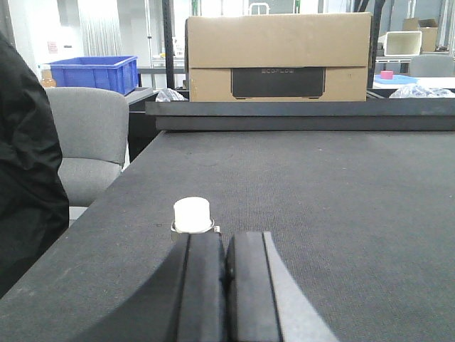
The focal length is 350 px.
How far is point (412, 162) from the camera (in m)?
0.662
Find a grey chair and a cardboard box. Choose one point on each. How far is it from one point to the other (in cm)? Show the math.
Grey chair: pixel (89, 136), depth ≈ 134.1 cm
Cardboard box: pixel (279, 43), depth ≈ 91.3 cm
Offset in the image plane ≈ 68.5 cm
Depth offset = 134.1 − 91.3 = 42.8 cm
Total distance = √(offset in the image plane² + depth offset²) = √(68.5² + 42.8²) = 80.8 cm
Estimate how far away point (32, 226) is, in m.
0.656
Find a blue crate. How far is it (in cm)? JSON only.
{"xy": [96, 71], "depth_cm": 169.4}
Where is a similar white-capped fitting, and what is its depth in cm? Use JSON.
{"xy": [193, 216], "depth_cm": 35.5}
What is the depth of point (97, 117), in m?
1.327
